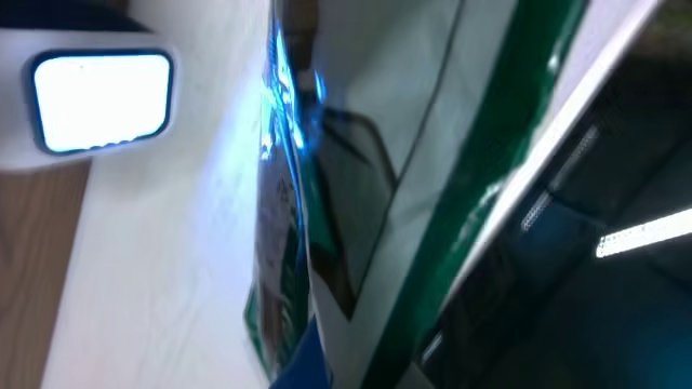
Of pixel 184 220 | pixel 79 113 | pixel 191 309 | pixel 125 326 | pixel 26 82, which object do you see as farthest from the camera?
pixel 125 326

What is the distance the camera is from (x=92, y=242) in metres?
0.39

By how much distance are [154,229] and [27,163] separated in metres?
0.16

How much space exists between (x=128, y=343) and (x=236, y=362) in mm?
142

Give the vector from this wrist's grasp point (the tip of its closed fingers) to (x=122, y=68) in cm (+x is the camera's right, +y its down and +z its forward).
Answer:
(-14.0, -11.4, 12.7)

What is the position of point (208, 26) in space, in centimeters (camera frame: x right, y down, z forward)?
(-11.0, -13.6, 28.5)

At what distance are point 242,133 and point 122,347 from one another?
1.060ft

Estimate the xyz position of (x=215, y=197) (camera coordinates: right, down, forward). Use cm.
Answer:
(-12.1, 0.4, 33.4)

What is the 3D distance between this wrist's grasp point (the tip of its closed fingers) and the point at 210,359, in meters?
0.38

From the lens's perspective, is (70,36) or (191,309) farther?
(191,309)

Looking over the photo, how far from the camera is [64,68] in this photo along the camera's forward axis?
197 millimetres

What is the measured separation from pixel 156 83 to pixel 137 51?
27 mm

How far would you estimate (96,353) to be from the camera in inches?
17.24

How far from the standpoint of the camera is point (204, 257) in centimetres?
35.8

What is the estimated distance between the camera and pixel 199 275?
366 mm

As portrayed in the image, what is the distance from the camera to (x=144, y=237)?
36.7cm

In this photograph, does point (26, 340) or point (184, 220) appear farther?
point (26, 340)

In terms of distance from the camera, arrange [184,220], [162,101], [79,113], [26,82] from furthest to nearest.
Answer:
[184,220]
[162,101]
[79,113]
[26,82]

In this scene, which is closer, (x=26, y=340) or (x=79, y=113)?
(x=79, y=113)

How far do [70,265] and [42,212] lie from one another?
101 millimetres

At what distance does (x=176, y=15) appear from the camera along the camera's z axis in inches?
11.25

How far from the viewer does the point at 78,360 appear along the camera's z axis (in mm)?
449

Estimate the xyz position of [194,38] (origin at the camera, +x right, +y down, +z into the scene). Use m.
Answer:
(-0.123, -0.129, 0.289)

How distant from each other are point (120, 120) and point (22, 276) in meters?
0.23

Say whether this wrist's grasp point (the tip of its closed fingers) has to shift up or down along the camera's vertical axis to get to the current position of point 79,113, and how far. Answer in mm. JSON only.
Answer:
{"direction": "up", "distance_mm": 85}

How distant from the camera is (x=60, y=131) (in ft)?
0.71
